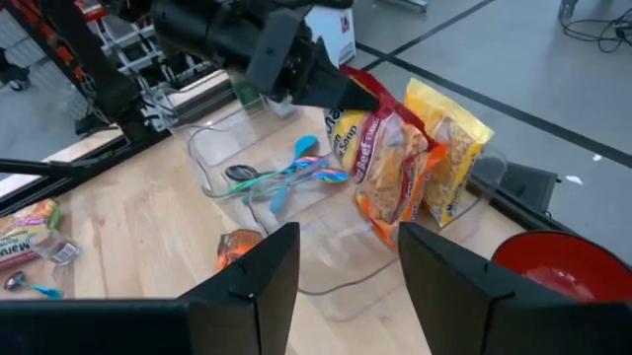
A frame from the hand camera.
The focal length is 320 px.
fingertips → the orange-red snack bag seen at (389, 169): 19.0 cm
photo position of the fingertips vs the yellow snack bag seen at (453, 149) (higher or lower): Lower
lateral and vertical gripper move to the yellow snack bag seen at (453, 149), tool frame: Right: 13.3 cm, then down: 3.3 cm
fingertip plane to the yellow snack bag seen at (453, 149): 23.2 cm
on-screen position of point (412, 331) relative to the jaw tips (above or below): Below
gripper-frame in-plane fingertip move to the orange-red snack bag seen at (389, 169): Right: 5.4 cm, then down: 3.7 cm
